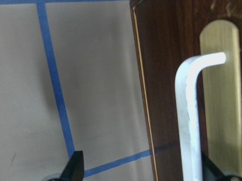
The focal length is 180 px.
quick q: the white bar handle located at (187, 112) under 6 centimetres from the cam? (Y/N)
N
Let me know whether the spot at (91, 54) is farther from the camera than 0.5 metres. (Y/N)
N
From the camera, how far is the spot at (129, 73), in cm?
26.5 centimetres
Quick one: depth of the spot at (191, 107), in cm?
11.9 centimetres
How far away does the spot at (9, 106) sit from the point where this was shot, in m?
0.217 metres
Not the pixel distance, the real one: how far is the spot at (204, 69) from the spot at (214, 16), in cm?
3.8 centimetres
